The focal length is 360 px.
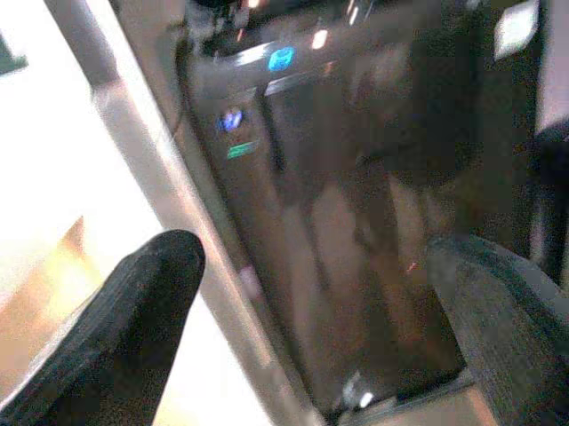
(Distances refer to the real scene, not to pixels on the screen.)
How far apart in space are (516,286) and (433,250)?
0.03 metres

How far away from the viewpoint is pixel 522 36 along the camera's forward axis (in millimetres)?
532

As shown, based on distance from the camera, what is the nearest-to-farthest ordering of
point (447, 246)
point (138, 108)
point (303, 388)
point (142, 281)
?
point (142, 281), point (447, 246), point (138, 108), point (303, 388)

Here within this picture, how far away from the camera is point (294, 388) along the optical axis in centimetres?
75.9

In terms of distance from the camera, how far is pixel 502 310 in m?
0.07

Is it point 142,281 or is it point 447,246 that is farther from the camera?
point 447,246

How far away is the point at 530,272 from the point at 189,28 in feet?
1.56

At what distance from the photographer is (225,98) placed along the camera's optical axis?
1.586ft

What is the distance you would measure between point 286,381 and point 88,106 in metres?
0.62

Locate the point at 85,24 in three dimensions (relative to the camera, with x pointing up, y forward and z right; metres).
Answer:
(0.194, 0.365, -0.206)

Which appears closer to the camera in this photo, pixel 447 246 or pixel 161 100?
pixel 447 246

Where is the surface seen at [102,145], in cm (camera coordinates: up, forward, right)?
(6.2, 32.2, -16.6)

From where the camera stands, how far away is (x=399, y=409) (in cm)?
80.7

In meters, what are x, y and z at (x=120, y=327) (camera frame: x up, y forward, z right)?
(-0.019, 0.062, -0.029)

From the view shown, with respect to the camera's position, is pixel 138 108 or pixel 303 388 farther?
pixel 303 388

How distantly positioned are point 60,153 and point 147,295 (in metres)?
0.31

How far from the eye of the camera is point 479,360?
0.253ft

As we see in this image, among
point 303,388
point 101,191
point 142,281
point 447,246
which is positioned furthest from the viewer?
point 303,388

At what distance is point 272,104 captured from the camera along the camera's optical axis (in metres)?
0.49

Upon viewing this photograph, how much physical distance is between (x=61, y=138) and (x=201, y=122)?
0.20 m

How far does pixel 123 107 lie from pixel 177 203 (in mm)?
126

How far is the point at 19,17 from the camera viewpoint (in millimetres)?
280

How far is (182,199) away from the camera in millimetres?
473
